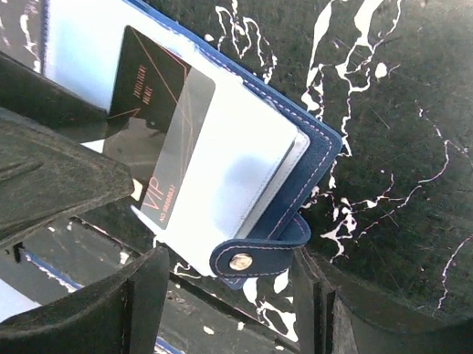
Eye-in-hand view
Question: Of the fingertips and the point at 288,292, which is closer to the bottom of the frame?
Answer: The point at 288,292

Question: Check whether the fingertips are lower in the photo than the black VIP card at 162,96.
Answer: Yes

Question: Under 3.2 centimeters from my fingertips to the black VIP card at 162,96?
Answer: No

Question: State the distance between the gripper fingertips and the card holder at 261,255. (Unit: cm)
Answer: 1.3 centimeters

